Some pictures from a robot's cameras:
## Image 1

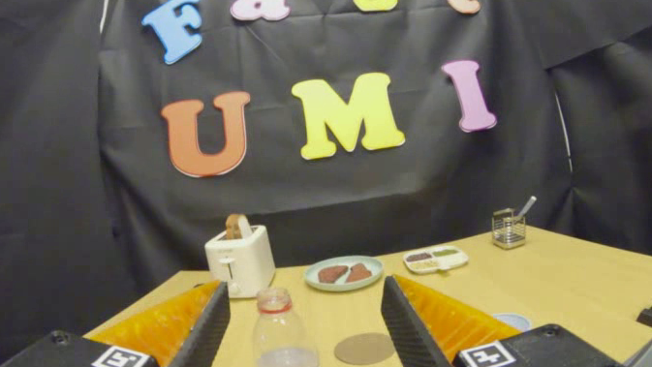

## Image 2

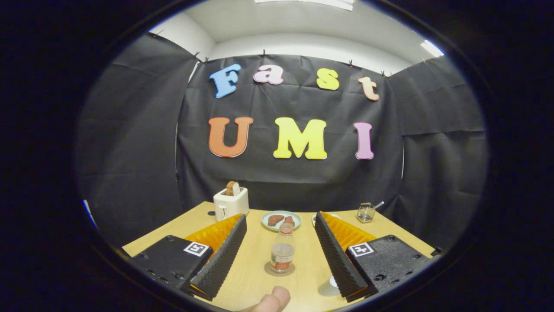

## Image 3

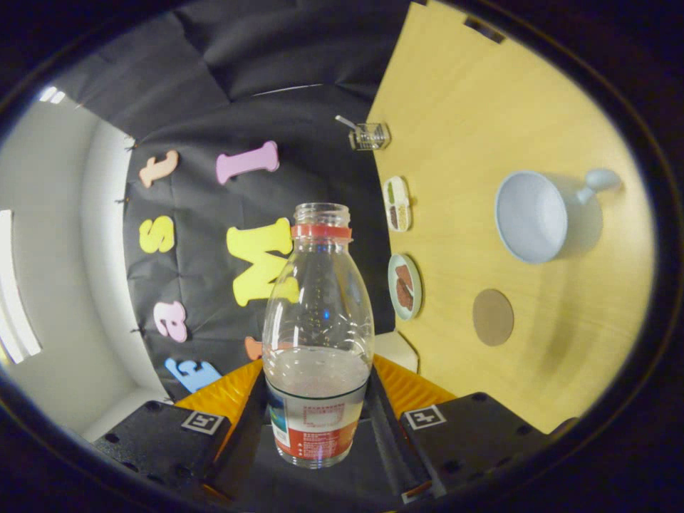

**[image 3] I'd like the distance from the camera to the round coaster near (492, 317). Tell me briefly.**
About 29.5 centimeters.

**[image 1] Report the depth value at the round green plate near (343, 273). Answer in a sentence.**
It's roughly 76.3 centimeters from the lens.

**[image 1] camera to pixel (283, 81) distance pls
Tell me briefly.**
101.0 centimeters or so.

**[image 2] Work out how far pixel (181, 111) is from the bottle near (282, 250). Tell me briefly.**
About 116.7 centimeters apart.

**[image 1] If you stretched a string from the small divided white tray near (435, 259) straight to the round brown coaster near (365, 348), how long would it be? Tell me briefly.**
Looks like 40.7 centimeters.

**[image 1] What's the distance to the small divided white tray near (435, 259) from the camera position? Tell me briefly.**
75.7 centimeters or so.

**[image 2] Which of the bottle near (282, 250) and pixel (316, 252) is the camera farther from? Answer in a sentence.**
It's pixel (316, 252).

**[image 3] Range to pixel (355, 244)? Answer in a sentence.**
That's 82.1 centimeters.

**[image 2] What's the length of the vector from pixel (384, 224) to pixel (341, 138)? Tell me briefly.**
~66.6 centimeters

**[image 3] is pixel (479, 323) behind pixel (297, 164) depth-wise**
No.

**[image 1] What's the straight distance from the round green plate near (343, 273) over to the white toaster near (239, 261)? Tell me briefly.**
roughly 25.7 centimeters

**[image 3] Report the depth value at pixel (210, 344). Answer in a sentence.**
It's about 87.2 centimeters away.

